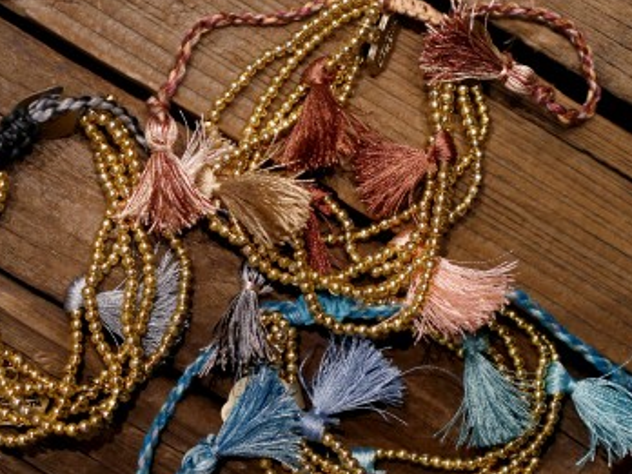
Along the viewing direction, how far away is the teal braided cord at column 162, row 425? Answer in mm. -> 388 mm.
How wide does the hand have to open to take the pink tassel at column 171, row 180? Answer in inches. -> 0.6 in.
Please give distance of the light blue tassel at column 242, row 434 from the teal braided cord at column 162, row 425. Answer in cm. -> 1.7 cm.
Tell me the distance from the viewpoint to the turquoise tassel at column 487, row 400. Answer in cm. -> 38.9 cm.
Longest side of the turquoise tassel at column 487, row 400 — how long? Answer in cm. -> 2.3 cm.
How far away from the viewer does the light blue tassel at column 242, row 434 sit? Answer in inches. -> 15.1 in.
